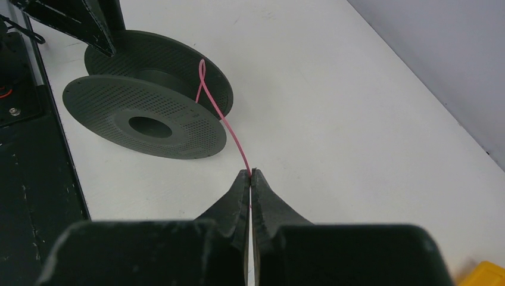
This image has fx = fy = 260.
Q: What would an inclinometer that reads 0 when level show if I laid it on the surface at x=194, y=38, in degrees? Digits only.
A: 0
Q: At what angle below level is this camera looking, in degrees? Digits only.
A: 64
